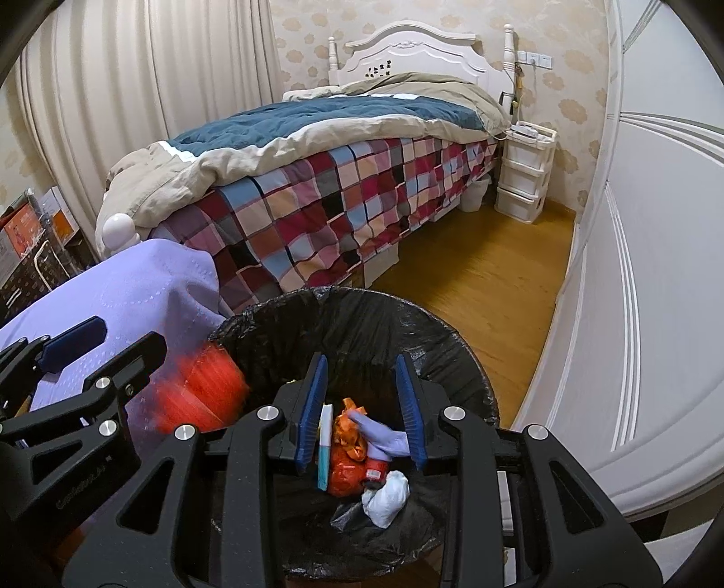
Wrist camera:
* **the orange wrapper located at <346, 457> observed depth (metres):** 0.256
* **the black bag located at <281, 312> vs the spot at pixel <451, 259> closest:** black bag located at <281, 312>
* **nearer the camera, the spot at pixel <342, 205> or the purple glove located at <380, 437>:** purple glove located at <380, 437>
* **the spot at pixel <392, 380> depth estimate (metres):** 0.265
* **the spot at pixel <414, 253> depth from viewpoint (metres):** 1.272
